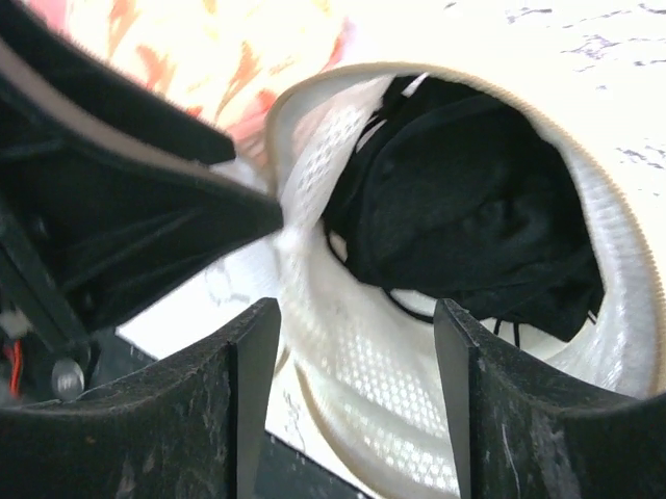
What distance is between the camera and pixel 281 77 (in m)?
0.244

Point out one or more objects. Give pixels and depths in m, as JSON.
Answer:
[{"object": "bra", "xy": [461, 218], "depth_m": 0.225}]

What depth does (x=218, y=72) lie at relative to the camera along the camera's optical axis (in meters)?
0.273

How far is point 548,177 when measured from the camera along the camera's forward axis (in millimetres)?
205

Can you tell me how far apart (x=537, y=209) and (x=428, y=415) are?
11.0 cm

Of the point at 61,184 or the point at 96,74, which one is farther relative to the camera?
the point at 96,74

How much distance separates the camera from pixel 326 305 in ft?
0.679

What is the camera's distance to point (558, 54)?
0.226 m

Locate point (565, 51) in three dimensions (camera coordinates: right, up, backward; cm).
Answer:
(12.2, 10.4, -22.5)

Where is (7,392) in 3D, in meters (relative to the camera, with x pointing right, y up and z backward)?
(-0.262, -0.116, -0.387)

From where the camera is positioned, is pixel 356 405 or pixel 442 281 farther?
pixel 442 281

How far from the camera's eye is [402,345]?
224mm

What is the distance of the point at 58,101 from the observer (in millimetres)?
115

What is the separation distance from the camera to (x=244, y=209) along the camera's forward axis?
16.9 cm

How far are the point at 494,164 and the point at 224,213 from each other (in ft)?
0.420

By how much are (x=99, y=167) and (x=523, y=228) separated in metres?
0.179

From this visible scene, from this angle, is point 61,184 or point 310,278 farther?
point 310,278
